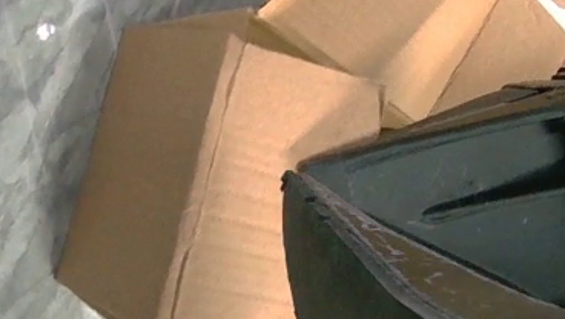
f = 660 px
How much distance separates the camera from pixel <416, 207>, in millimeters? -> 199 mm.
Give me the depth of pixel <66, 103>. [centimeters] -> 20.6 cm.
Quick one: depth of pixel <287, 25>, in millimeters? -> 198 mm.
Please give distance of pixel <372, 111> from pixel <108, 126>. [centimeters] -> 8.5 cm.
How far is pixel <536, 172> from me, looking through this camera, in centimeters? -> 20.0 cm.
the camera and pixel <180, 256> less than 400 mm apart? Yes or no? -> Yes.
